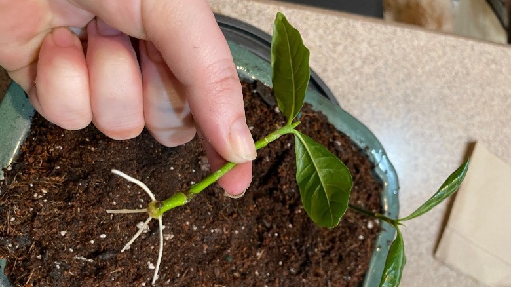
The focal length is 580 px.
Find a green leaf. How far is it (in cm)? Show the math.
Pixel: (288, 67)
Endpoints: (282, 14), (292, 120)
Span in pixels = sqrt((292 - 282)^2 + (120 - 14)^2) = 106 px
Physical span ≈ 3.4 cm
Depth = focal length * physical span / span in pixels = 580 * 3.4 / 106 = 18.6 cm
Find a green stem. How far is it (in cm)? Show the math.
Pixel: (217, 173)
Endpoints: (154, 215), (299, 121)
Span in pixels = sqrt((299 - 154)^2 + (215 - 121)^2) = 173 px
Physical span ≈ 5.1 cm
Depth = focal length * physical span / span in pixels = 580 * 5.1 / 173 = 17.1 cm
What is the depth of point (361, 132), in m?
0.22
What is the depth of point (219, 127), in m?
0.18
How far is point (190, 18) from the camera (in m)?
0.17
